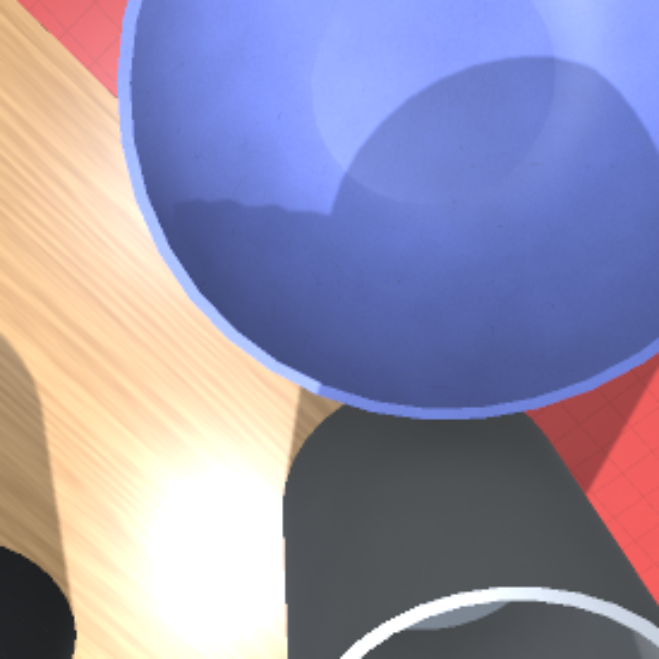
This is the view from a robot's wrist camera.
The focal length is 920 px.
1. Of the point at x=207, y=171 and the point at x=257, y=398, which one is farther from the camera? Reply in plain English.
The point at x=257, y=398, by depth.
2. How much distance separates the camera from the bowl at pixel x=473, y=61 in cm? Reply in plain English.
25.0 cm, roughly.
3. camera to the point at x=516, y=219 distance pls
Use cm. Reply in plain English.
26.3 cm.
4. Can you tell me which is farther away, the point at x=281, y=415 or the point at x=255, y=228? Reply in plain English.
The point at x=281, y=415, I'd say.
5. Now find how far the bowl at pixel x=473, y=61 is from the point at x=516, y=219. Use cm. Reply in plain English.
Roughly 4.5 cm in a straight line.
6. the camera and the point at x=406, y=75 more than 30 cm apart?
No.
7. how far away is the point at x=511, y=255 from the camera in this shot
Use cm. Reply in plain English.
Roughly 26.1 cm.
